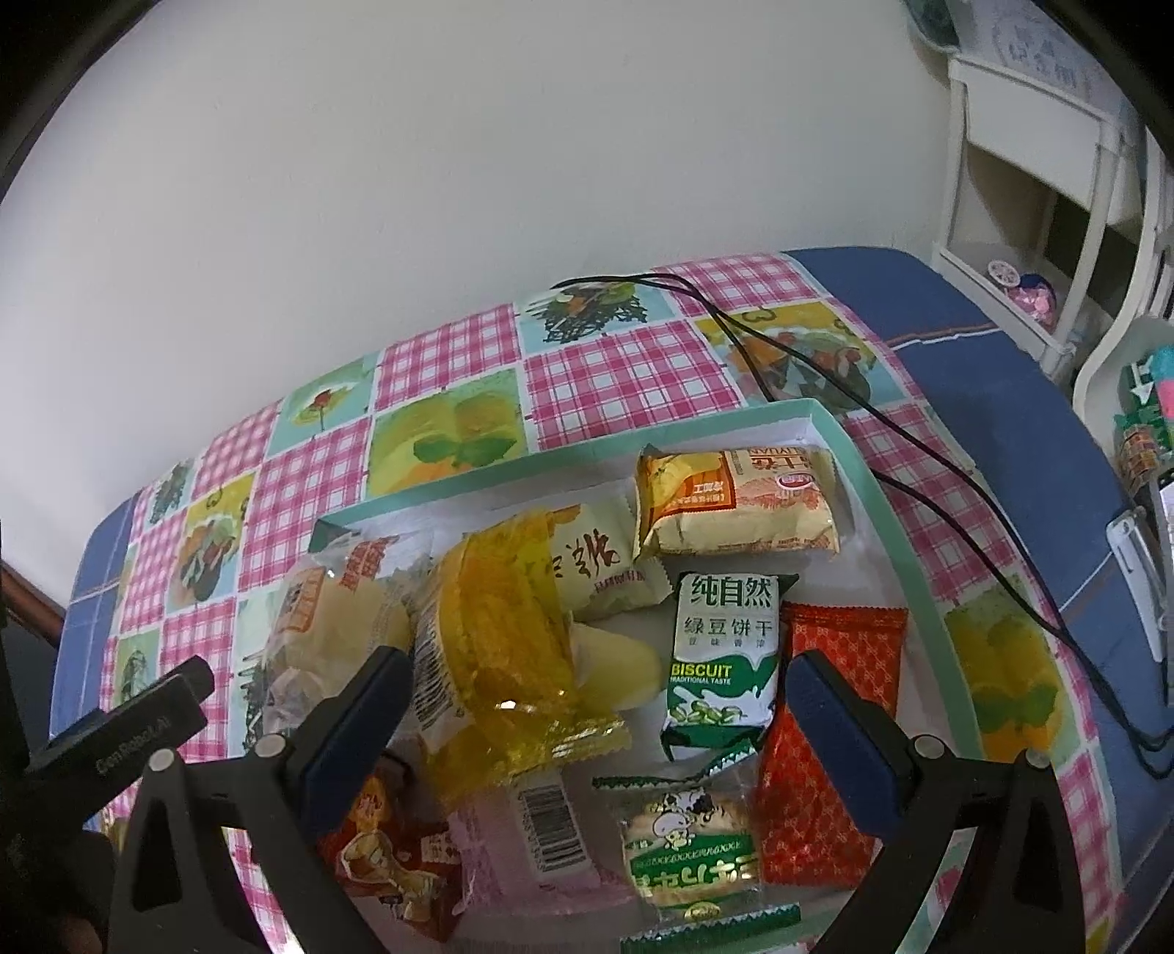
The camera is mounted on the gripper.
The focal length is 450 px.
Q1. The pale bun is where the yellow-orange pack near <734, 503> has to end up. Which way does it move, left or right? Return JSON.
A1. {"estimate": "left"}

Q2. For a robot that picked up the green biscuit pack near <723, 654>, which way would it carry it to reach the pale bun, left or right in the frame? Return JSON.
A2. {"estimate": "left"}

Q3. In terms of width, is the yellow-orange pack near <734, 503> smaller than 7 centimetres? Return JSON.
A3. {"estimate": true}

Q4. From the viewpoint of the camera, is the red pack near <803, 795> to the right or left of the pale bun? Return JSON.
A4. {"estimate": "right"}

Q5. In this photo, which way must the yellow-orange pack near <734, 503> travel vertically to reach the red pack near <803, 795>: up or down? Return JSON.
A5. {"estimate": "down"}

